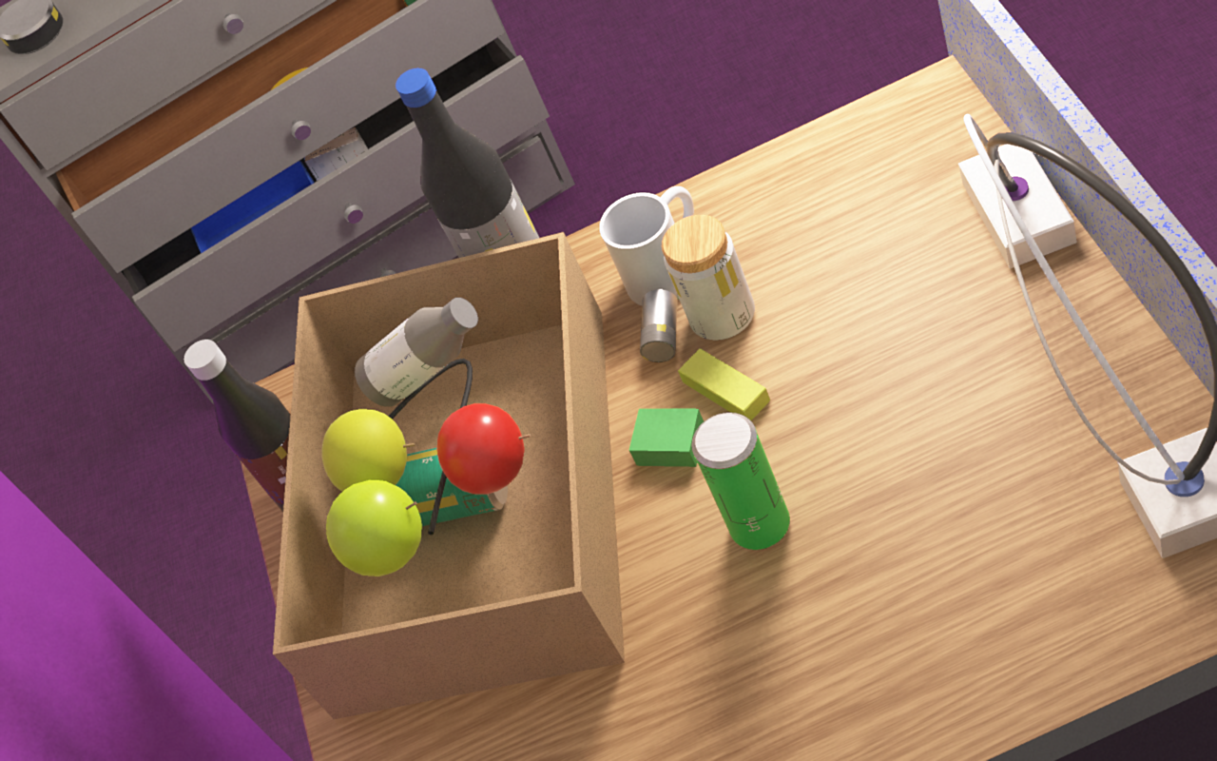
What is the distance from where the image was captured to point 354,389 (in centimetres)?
172.7

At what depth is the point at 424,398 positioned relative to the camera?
169.3cm

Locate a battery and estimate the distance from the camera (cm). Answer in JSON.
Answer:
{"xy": [658, 325], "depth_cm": 162.2}

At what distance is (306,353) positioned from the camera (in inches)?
64.02

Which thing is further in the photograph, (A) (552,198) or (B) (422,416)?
(A) (552,198)

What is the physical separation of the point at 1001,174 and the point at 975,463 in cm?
26.7

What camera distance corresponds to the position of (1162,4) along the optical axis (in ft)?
9.24

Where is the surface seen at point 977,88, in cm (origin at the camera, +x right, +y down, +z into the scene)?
(36.1, -28.5, 172.5)

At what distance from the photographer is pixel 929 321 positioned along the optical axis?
1.58 m

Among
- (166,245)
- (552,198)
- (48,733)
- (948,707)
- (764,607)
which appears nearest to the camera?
(948,707)

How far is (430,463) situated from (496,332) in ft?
0.64

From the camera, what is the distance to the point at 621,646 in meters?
1.46

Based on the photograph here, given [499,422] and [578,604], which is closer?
[578,604]

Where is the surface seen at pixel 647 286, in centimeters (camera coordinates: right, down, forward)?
(3.7, -8.8, 165.6)

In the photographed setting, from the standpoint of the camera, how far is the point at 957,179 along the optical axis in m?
1.66

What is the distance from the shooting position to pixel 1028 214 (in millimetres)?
1572

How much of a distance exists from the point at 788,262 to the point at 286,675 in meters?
1.21

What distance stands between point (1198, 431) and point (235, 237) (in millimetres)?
1507

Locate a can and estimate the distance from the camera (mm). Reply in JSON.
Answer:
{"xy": [741, 480], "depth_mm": 1401}
